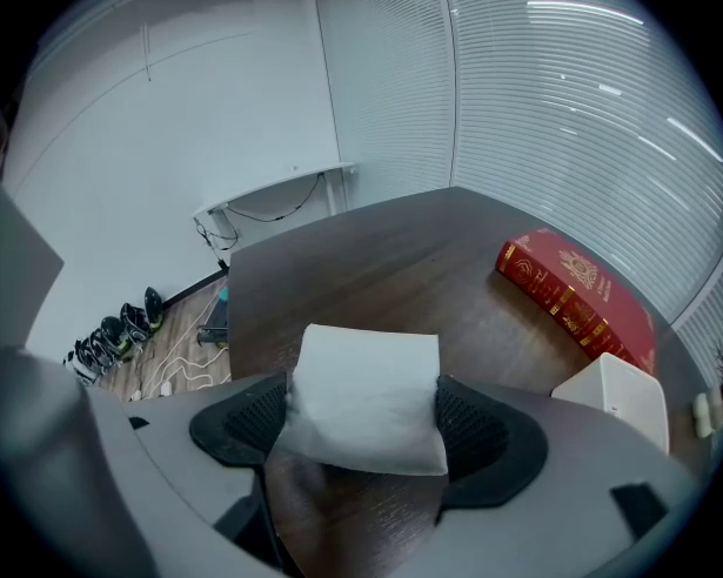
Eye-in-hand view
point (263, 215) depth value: 131 cm.
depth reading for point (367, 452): 7 cm.
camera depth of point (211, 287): 150 cm.
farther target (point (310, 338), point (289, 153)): Point (289, 153).
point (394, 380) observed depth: 9 cm.
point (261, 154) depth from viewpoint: 109 cm.
